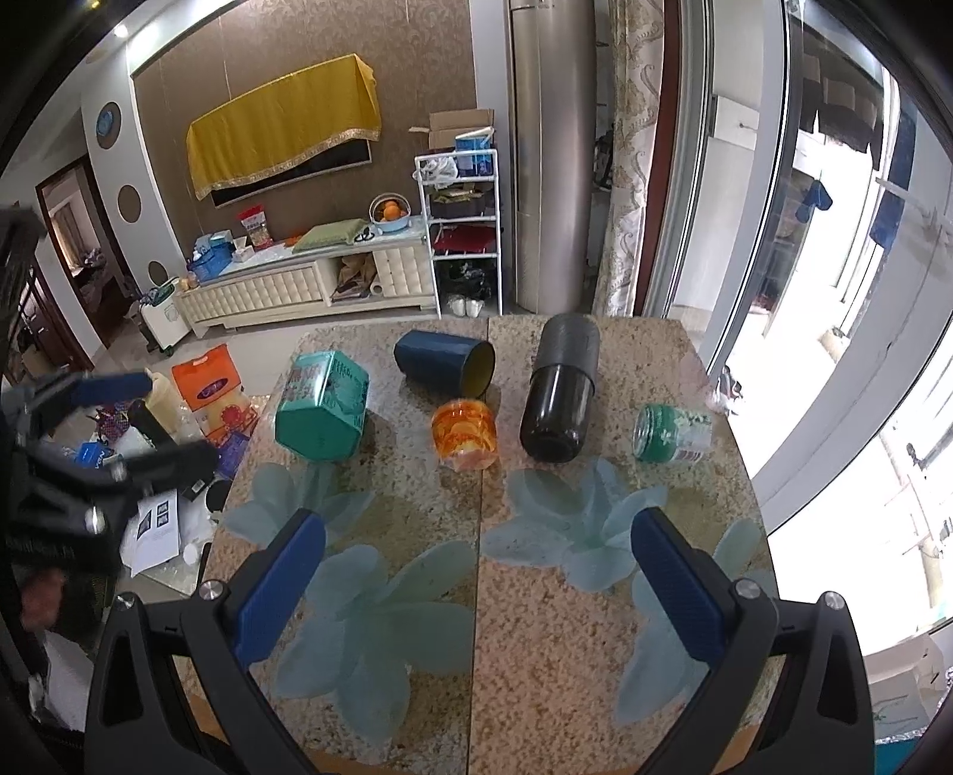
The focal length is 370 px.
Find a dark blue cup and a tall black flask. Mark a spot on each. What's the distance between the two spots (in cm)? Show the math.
Dark blue cup: at (444, 361), depth ≈ 42.0 cm
Tall black flask: at (560, 394), depth ≈ 36.9 cm
Offset across the image ≈ 12.9 cm
Depth offset = 42.0 − 36.9 = 5.1 cm
Straight-line distance = √(offset across the image² + depth offset²) = √(12.9² + 5.1²) = 13.9 cm
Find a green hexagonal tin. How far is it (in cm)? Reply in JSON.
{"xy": [322, 406], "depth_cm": 34.1}
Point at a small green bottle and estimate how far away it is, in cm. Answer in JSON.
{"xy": [673, 433], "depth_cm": 33.5}
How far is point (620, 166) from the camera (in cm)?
110.6
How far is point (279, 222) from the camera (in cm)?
172.4
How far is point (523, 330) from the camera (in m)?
0.544
